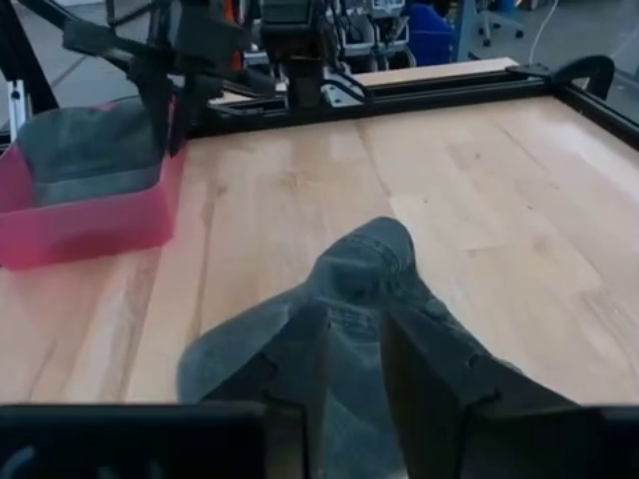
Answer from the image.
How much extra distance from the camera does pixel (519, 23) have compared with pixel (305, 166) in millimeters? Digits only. 2834
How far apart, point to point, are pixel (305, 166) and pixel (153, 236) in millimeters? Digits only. 202
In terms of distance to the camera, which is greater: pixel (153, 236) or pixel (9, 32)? pixel (9, 32)
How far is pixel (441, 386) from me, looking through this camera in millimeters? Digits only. 68
